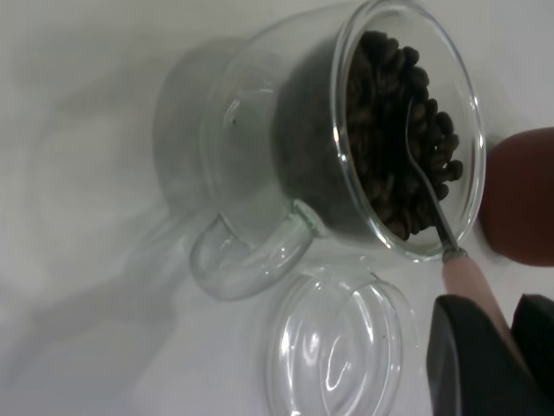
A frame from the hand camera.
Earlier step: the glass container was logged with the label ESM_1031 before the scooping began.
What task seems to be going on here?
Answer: Scooping coffee beans with a spoon
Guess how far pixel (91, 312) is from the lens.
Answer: Estimated at 188 mm.
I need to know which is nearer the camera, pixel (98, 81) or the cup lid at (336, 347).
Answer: I'd say pixel (98, 81).
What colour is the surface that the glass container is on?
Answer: The surface is white or light grey.
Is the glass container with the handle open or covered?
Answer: The glass container is open.
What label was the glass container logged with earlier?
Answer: It was logged with the label ESM_1031.
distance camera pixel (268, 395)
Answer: I'd estimate 236 mm.
